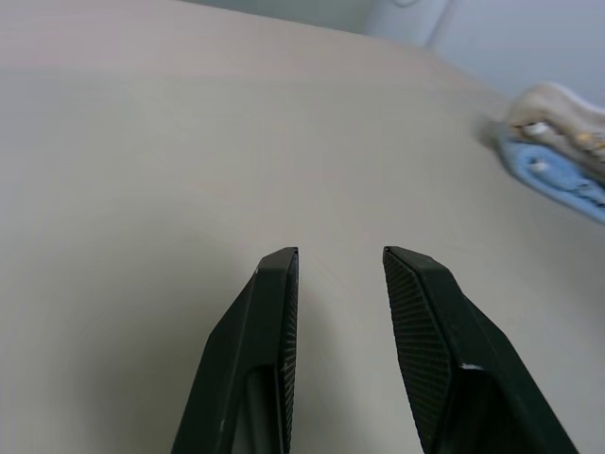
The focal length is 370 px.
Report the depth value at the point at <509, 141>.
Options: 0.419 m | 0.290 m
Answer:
0.419 m
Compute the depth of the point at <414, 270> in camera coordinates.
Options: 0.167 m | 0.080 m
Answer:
0.080 m
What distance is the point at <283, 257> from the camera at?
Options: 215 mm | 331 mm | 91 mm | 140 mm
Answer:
91 mm
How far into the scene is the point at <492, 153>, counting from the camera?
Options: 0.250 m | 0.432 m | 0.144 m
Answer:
0.432 m
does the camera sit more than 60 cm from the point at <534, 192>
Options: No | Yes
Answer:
No
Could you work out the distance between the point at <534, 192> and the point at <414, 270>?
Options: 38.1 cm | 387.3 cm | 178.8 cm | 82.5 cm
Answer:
38.1 cm
